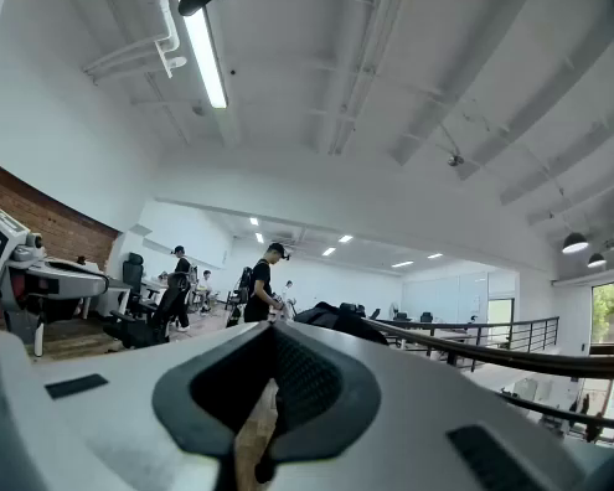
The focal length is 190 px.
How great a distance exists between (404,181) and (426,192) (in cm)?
44.3

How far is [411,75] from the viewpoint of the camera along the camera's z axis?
1.53 meters

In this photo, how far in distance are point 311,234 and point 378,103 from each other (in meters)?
3.59

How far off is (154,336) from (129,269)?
1645mm

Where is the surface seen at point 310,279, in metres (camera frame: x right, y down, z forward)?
(0.119, 1.007, 5.553)

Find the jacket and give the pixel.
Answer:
(336, 315)

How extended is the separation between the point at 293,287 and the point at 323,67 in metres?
5.04

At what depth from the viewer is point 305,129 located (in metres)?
2.50

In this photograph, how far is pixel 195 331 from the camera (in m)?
3.15

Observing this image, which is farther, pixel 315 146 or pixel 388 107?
pixel 315 146

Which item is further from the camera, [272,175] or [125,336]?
[272,175]

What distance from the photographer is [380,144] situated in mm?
2710

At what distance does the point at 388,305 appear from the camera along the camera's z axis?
5.80 metres

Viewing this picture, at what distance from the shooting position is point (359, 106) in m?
1.90

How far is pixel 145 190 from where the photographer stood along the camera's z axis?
2.27 m

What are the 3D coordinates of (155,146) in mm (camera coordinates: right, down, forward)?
(-2423, -1591, 2192)

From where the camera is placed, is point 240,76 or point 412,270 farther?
point 412,270

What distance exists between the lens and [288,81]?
1730 mm
